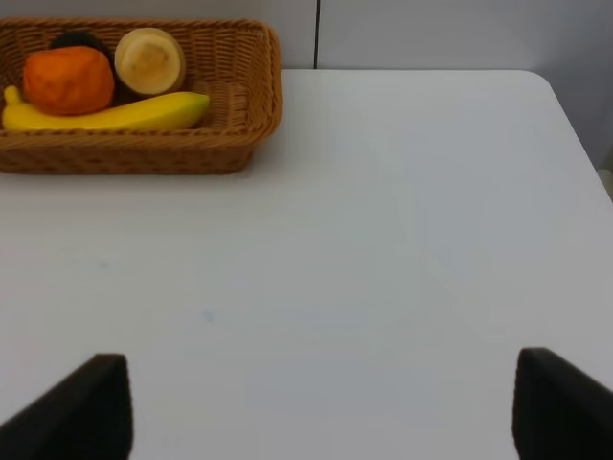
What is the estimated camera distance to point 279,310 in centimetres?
44.6

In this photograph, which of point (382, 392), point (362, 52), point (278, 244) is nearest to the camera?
point (382, 392)

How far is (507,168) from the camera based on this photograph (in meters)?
0.558

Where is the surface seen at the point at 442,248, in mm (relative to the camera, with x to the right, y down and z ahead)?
(117, 12, 489)

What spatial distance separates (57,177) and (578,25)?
55.0 centimetres

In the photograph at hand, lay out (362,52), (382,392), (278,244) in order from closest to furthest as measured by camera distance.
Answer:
(382,392) < (278,244) < (362,52)

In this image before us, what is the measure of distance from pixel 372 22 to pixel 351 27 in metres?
0.023

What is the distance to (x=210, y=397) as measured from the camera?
1.306 feet

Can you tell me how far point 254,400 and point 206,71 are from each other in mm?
378

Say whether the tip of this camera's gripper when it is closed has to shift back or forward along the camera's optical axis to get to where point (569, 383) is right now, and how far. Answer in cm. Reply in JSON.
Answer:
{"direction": "back", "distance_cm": 2.1}

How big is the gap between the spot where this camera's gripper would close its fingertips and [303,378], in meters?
0.297

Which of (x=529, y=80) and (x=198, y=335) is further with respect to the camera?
(x=529, y=80)

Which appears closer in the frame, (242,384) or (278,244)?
(242,384)

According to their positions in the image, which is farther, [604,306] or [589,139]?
[589,139]

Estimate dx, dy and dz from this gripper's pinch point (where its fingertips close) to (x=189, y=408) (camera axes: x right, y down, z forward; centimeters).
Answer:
(-8.3, 8.7, 27.2)

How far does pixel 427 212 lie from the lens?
518 millimetres

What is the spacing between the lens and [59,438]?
8.9 cm

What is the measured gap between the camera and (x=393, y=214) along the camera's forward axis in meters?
0.515

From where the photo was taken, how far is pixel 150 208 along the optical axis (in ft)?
1.690

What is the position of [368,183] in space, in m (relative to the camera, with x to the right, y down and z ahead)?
(0.060, -0.048, 0.541)

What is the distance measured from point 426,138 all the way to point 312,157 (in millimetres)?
120

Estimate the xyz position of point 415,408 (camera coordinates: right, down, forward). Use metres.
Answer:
(0.075, 0.119, 0.395)

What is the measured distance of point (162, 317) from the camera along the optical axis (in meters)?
0.440

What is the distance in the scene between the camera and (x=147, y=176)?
21.34 inches

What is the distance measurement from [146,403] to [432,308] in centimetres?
22.2

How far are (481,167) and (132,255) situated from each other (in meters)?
0.333

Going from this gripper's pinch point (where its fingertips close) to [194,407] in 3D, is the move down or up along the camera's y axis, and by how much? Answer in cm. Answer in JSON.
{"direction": "down", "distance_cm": 8.7}
